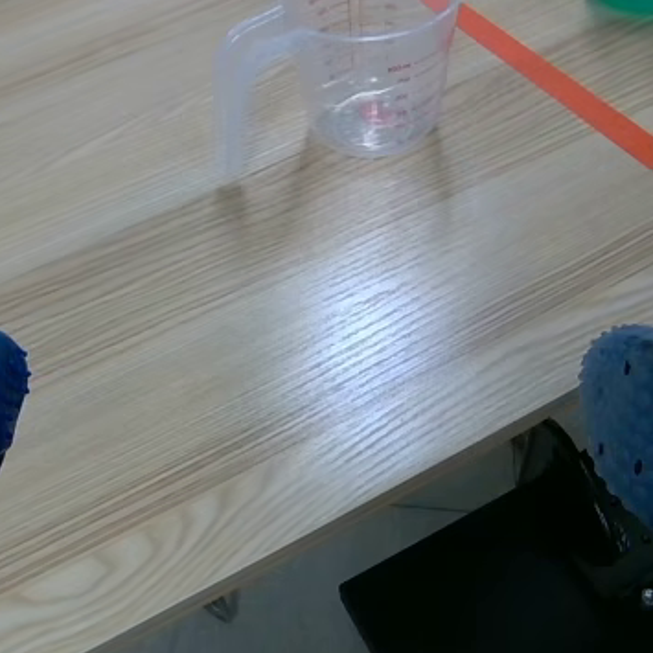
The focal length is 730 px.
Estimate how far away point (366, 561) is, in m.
1.000
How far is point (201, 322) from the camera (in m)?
0.355
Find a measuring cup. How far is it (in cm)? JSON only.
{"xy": [365, 41], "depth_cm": 33.3}
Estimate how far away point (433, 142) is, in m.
0.409
